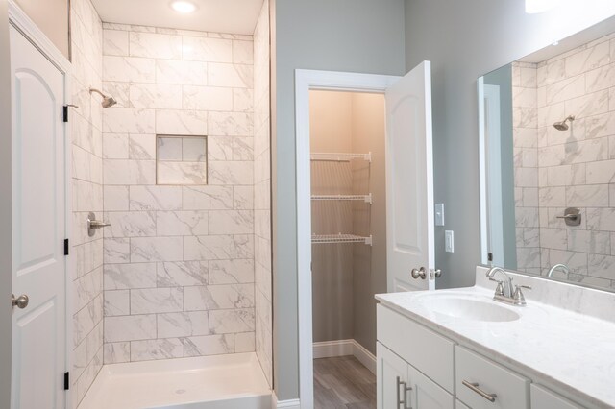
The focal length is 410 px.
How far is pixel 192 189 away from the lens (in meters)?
3.32

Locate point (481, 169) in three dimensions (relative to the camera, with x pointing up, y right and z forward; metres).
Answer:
(0.17, 0.85, 2.02)

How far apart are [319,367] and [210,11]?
2925 mm

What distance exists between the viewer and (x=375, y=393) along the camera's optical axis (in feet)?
9.74

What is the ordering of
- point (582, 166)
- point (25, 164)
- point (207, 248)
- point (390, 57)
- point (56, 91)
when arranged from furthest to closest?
1. point (207, 248)
2. point (390, 57)
3. point (56, 91)
4. point (25, 164)
5. point (582, 166)

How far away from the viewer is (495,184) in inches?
76.4

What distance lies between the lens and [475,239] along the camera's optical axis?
2.10m

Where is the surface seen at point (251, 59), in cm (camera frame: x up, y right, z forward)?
(122, -47, 346)

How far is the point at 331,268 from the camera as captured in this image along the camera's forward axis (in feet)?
12.3

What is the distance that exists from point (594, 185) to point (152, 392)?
2.84m

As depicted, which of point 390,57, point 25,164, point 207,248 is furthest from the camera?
point 207,248

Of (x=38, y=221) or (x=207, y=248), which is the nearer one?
(x=38, y=221)

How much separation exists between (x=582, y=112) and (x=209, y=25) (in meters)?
2.68

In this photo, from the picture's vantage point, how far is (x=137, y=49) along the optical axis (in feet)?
10.6

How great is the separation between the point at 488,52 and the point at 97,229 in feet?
9.03

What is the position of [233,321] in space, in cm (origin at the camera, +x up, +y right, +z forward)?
(-96, -60, 339)

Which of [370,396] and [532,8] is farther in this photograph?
[370,396]

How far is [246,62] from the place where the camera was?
345 cm

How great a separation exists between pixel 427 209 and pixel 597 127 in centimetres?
83

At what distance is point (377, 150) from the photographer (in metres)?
3.33

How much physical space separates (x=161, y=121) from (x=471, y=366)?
2861mm

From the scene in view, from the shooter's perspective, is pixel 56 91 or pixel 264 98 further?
pixel 264 98

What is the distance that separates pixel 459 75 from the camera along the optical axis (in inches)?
87.0
